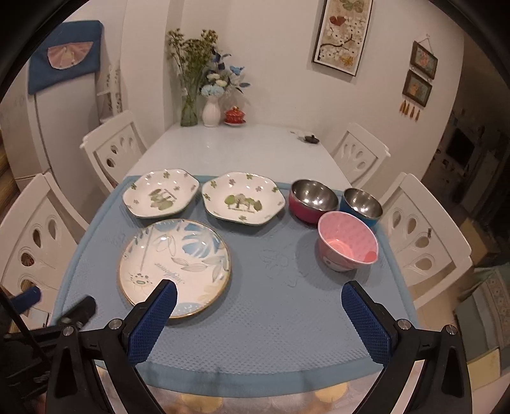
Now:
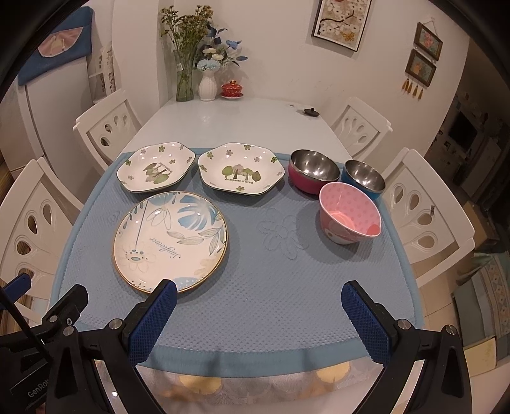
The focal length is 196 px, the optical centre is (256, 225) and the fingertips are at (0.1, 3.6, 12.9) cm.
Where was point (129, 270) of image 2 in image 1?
[134, 292]
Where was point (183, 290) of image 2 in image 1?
[186, 314]
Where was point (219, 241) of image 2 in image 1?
[222, 269]
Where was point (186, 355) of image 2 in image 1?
[188, 375]
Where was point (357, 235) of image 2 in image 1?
[354, 263]
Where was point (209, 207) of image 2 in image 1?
[212, 236]
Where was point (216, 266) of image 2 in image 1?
[219, 293]
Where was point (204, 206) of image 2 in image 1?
[208, 234]
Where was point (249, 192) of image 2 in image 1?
[251, 222]
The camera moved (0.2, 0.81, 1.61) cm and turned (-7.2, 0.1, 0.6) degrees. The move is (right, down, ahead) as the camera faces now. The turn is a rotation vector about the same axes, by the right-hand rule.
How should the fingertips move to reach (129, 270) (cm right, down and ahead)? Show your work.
In image 1: (134, 292)
Lens distortion: too large to triangulate
Depth ≈ 25.4 cm
Right of the camera ≈ -19.8 cm
Down from the camera ≈ 7.0 cm
Offset = (right, down, depth) − fingertips = (-19.8, 7.0, 25.4) − (0.1, 3.6, 12.9) = (-19.9, 3.4, 12.5) cm
Would closing now pinch that exact spot? no
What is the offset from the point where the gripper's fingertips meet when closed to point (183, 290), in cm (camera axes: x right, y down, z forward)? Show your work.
In image 1: (186, 314)
Lens distortion: too large to triangulate
Depth ≈ 24.2 cm
Right of the camera ≈ -10.0 cm
Down from the camera ≈ 8.8 cm
Offset = (right, down, depth) − fingertips = (-10.0, 8.8, 24.2) − (0.1, 3.6, 12.9) = (-10.1, 5.2, 11.3) cm
Would closing now pinch that exact spot? no
